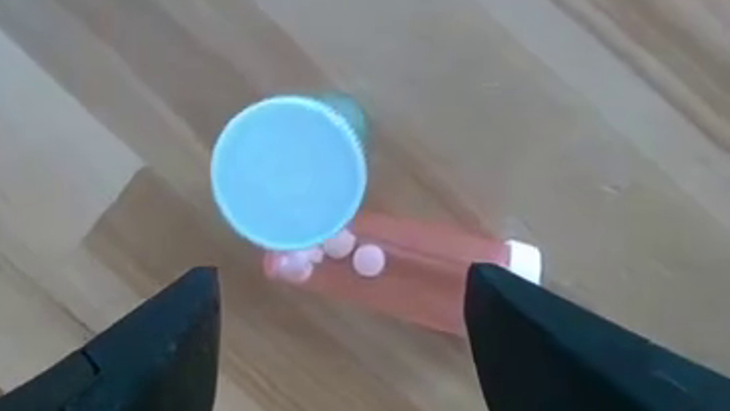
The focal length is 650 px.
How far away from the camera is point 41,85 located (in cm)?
17.1

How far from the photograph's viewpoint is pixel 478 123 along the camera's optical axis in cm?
16.8

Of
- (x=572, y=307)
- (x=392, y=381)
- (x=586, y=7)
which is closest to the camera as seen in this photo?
(x=572, y=307)

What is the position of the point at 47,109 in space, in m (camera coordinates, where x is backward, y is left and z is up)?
(-0.173, 0.089, 0.027)

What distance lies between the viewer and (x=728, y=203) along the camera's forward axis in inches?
6.65

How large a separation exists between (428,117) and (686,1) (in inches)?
2.56

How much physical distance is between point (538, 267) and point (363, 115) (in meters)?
0.060

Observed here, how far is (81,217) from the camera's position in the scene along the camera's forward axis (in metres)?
0.179

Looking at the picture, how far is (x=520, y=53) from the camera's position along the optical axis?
0.536ft

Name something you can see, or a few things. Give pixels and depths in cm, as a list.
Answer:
- upright bottle [287,173]: 10.9 cm
- red-pink bottle [410,247]: 17.6 cm

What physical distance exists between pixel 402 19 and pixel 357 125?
2.9cm

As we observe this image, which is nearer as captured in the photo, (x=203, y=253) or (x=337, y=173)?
(x=337, y=173)

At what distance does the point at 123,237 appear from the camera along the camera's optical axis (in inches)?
7.08

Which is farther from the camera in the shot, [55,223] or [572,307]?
[55,223]

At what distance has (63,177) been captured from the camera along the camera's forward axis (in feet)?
0.580

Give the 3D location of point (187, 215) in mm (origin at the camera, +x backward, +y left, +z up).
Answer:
(-177, 50, -3)

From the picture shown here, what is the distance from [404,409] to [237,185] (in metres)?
0.102

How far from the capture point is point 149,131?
0.173 meters
